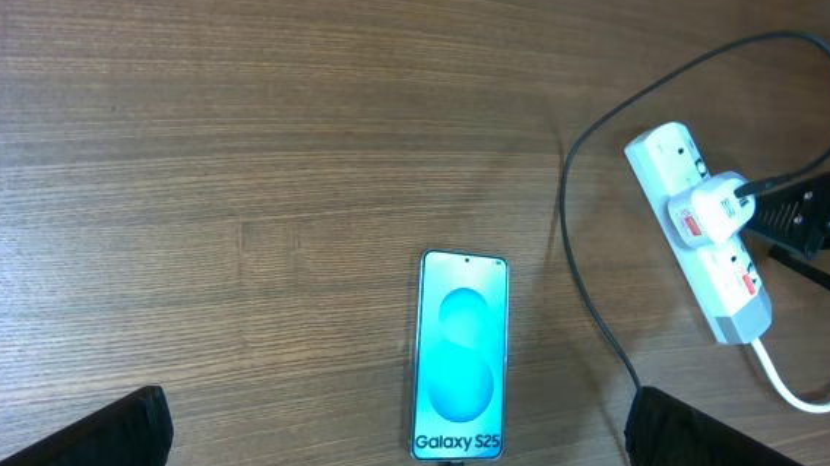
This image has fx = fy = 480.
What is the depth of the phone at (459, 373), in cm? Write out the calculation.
True span ≈ 14.5 cm
Opposite edges: (456, 459), (464, 253)
Span in the image = √((464 - 456)² + (459 - 253)²) = 206 px
Distance = focal length × true span / span in the image = 480 × 14.5 / 206 = 33.8 cm
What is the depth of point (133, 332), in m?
0.283
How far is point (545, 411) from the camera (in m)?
0.367
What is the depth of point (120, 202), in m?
0.291
